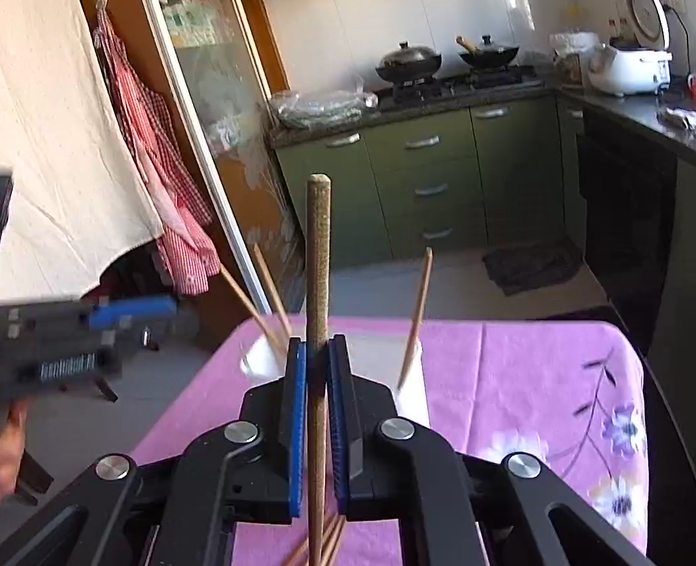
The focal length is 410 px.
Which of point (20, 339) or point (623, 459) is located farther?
point (623, 459)

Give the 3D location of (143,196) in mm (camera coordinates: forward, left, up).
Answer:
(1174, 653, 271)

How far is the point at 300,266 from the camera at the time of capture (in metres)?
1.959

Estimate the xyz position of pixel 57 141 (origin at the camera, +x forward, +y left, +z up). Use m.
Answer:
(0.942, 0.864, 0.412)

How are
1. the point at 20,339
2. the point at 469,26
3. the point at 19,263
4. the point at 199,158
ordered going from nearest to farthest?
the point at 20,339
the point at 19,263
the point at 199,158
the point at 469,26

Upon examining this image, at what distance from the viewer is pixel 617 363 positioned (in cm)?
39.8

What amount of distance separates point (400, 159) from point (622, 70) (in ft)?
3.318

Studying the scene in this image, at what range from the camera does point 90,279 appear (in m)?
1.034

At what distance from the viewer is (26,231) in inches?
32.40

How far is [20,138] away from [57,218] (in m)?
0.261

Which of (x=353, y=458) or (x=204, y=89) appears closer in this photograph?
(x=353, y=458)

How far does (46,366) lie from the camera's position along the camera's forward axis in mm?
137

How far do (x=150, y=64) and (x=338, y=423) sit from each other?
4.494ft

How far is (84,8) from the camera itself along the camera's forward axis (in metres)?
0.962

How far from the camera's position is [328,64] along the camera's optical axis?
6.484 feet

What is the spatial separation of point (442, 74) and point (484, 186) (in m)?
0.660

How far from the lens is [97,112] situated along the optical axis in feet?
3.498

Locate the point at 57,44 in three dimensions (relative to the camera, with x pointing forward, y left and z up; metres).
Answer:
(0.887, 0.912, 0.748)

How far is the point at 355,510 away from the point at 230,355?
57.3cm

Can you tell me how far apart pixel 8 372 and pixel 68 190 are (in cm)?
115.6

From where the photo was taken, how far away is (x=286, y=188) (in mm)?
1917

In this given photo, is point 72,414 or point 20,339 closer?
point 20,339

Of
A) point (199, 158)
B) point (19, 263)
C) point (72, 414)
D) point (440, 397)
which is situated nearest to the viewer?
point (440, 397)
